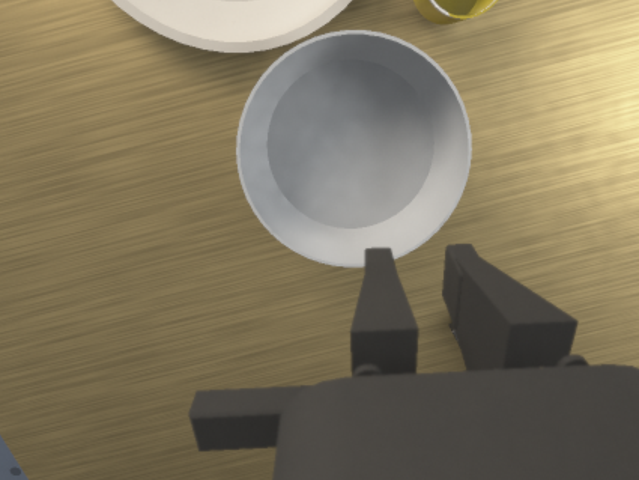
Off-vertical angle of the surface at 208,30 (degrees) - 57°
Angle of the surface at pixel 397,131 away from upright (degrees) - 90°
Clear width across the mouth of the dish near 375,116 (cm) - 11.1 cm
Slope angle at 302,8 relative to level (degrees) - 26°
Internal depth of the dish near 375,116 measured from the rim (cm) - 3.4 cm
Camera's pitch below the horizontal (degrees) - 70°
